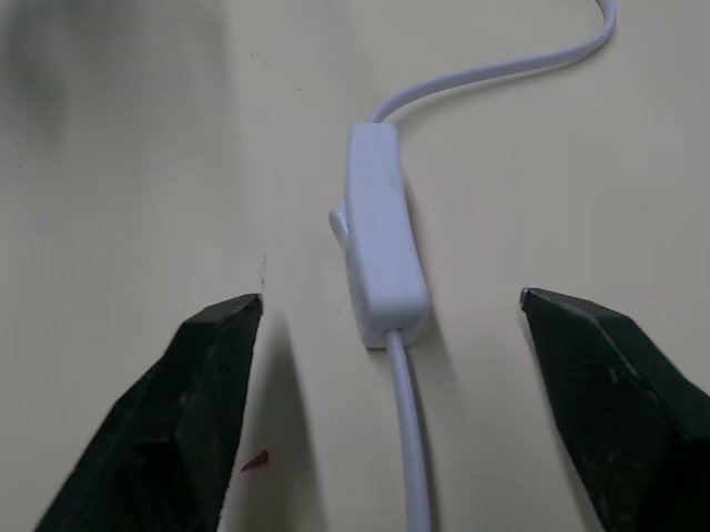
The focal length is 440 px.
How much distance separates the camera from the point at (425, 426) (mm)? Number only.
106
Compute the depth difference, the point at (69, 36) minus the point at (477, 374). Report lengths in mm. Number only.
80
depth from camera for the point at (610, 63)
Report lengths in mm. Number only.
173
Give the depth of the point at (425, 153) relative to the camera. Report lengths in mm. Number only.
149
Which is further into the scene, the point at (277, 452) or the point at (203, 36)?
point at (203, 36)
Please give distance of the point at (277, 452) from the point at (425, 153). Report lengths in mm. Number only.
104
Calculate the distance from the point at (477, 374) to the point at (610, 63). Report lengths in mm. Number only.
145
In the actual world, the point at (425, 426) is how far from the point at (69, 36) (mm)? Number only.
217
